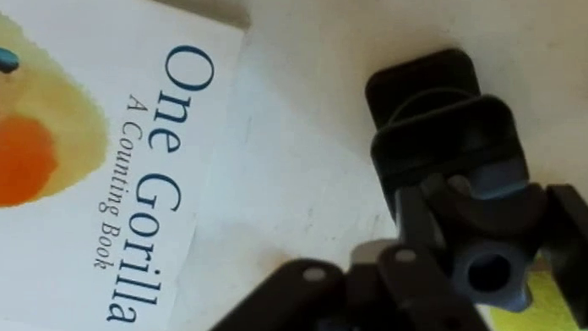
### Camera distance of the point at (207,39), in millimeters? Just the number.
235

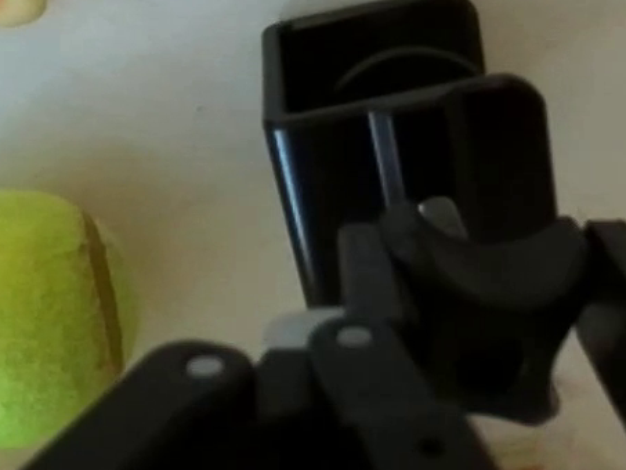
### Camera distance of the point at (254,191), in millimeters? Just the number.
270

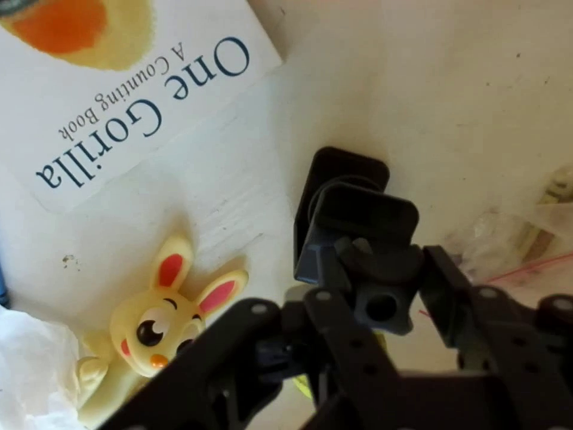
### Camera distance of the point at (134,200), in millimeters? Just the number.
263

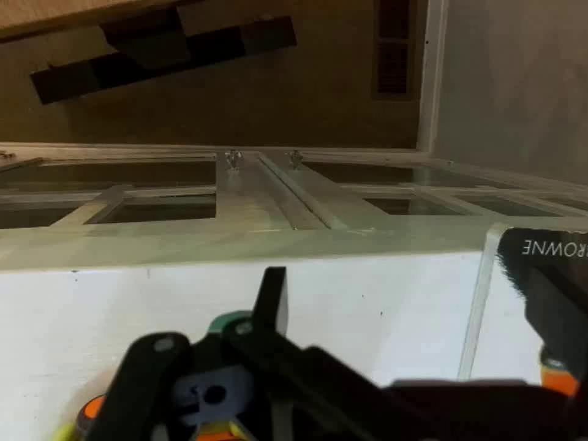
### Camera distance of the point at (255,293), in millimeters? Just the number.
250

